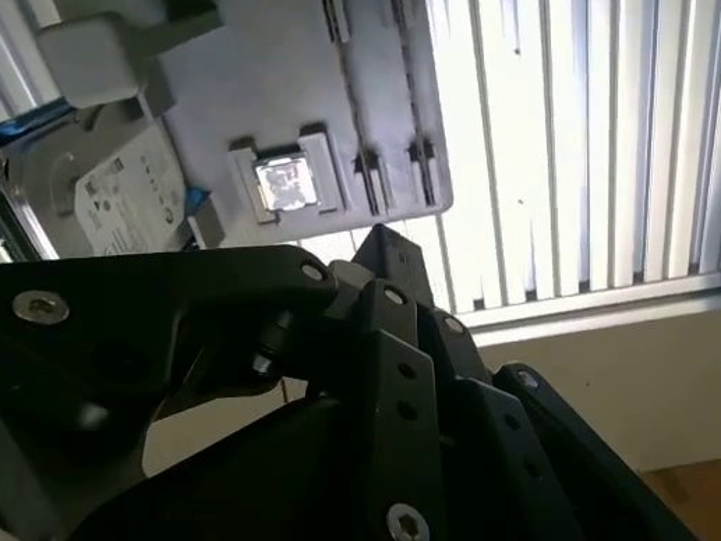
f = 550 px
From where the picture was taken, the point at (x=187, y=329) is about 0.088 m away.
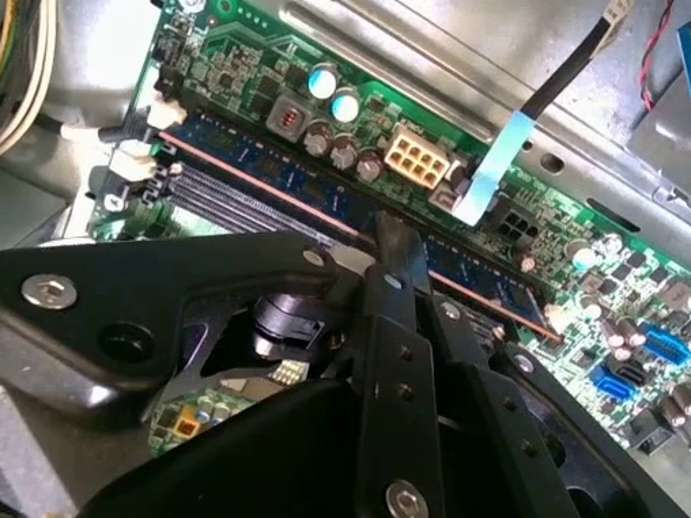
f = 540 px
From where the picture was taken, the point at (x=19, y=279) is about 0.071 m away.
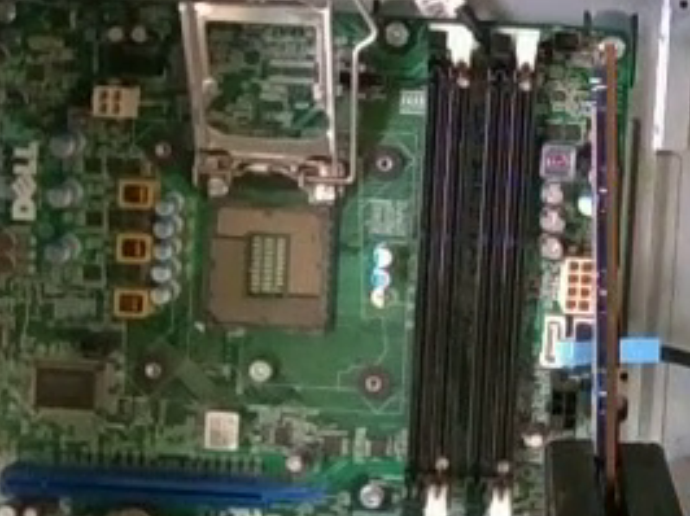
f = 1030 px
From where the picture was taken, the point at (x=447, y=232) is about 0.340 m away.
